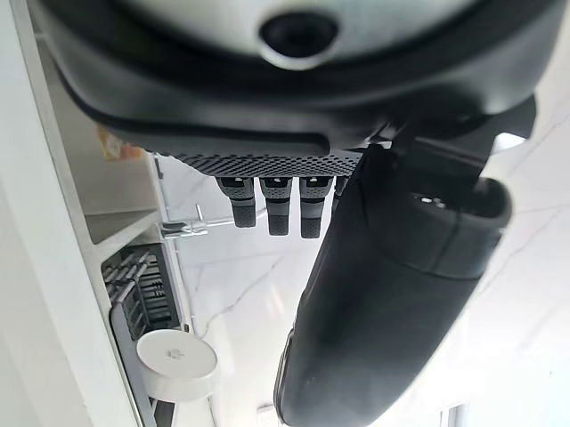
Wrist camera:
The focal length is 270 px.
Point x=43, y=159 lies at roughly 20.6 cm from the camera.
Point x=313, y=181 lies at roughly 13.9 cm from the camera.
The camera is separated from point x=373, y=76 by 5.2 cm.
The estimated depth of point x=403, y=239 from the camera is 6.3 cm.
